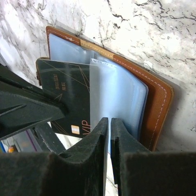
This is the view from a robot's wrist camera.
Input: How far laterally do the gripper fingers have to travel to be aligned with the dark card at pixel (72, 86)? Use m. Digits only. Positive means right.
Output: -0.034
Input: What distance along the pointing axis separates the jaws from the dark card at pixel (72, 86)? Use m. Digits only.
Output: 0.027
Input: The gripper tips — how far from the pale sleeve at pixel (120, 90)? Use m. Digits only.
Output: 0.032
